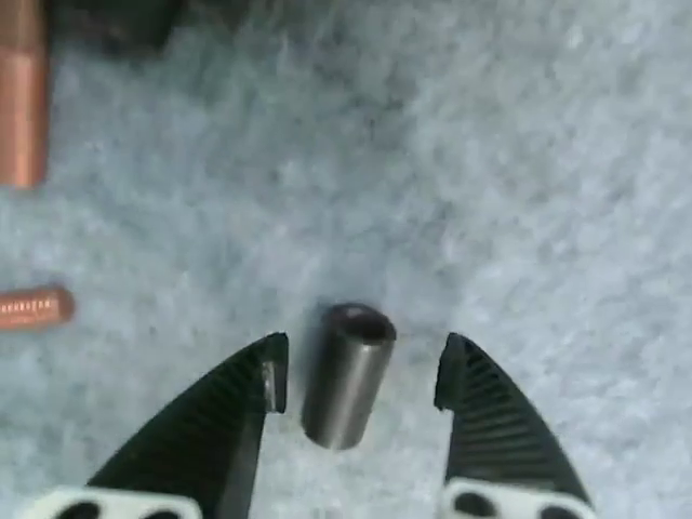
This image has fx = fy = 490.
camera-to-spot at pixel (x=463, y=22) distance: 3.9 inches
camera-to-spot at pixel (x=268, y=313) distance: 5.2 inches
camera-to-spot at pixel (x=242, y=421) distance: 3.7 inches
